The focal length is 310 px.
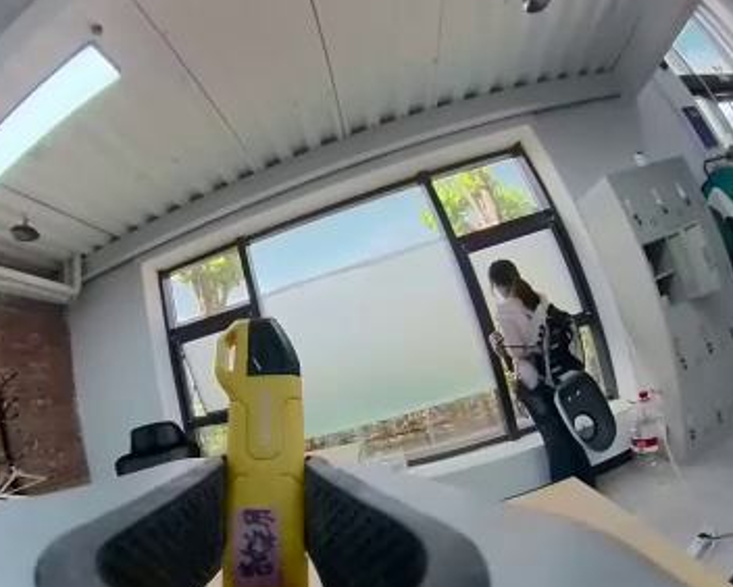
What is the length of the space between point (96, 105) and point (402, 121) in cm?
213.8

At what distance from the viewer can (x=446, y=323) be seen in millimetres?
2597

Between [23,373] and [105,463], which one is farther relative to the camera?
[105,463]

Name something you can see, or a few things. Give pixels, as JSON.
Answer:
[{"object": "knife", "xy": [257, 533]}]

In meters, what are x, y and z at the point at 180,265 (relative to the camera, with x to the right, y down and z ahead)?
(-1.778, -0.294, 2.694)

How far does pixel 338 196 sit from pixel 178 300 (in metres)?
1.805

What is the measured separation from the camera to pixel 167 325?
256.4 cm

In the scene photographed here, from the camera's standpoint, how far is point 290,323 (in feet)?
8.571

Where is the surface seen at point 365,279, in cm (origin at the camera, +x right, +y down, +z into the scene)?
(-0.6, -11.2, 268.4)

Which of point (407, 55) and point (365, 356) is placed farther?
point (365, 356)

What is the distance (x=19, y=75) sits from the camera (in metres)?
0.754

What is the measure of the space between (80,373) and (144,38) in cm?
301.5

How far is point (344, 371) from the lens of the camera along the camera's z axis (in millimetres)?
2551

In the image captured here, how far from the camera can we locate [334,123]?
7.323ft

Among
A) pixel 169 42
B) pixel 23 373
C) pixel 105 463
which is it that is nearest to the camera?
pixel 169 42

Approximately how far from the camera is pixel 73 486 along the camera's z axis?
5.911 ft

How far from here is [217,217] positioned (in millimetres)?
2436

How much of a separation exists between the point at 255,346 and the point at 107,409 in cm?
326.9
